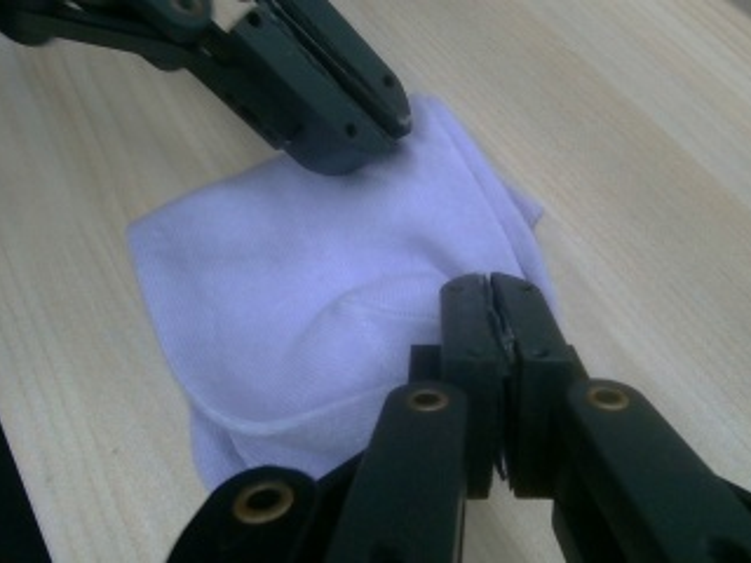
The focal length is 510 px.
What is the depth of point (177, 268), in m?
0.125
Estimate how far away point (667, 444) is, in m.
0.055
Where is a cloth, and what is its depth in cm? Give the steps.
Location: (294, 261)
Edges: (172, 369), (539, 212)
Span in the image = √((539 − 172)² + (369 − 212)²) = 399 px
Actual span ≈ 10.1 cm
Distance from the camera = focal length × actual span / span in the image = 510 × 10.1 / 399 = 12.9 cm
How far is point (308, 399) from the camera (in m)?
0.104
